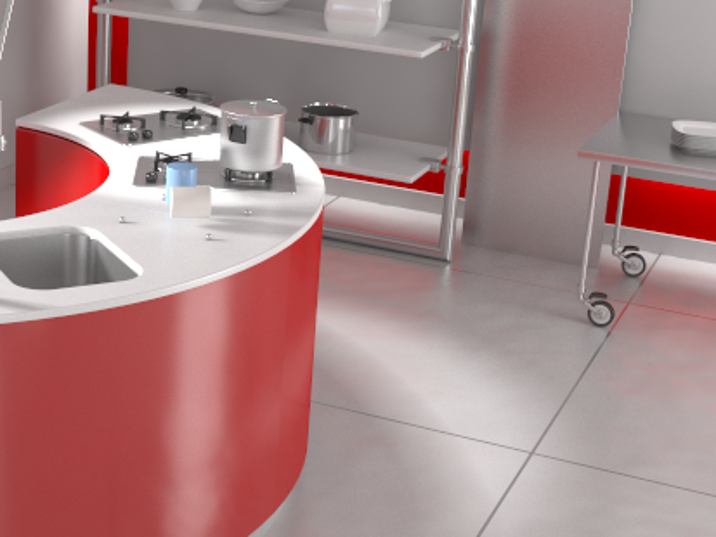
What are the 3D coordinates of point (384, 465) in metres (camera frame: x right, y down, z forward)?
(0.08, 0.59, 4.68)

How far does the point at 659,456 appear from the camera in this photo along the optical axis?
16.1 feet

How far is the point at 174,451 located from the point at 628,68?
10.8 feet

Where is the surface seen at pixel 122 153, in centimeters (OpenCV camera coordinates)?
(-70, -34, 451)

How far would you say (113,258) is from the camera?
374 centimetres

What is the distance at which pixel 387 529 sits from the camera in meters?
4.32

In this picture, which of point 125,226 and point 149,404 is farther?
point 125,226

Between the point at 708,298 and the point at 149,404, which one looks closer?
the point at 149,404

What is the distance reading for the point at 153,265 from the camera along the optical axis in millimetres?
3618

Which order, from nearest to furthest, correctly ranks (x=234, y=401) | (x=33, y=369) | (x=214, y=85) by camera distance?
(x=33, y=369), (x=234, y=401), (x=214, y=85)

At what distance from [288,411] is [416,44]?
7.91 feet

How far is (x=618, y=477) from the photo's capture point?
473cm

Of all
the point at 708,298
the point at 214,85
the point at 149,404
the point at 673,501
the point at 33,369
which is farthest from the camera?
the point at 214,85

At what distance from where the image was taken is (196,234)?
3857 millimetres

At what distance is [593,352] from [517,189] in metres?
1.12

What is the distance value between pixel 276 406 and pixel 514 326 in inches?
78.4

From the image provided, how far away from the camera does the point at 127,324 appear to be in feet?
11.3

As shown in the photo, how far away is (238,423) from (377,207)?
339cm

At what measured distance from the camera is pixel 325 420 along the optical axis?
4.94 meters

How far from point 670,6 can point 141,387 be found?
343cm

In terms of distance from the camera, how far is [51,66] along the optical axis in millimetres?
7225

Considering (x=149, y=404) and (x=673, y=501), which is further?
(x=673, y=501)

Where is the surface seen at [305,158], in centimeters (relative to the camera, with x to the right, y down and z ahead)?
(-16, -33, 459)
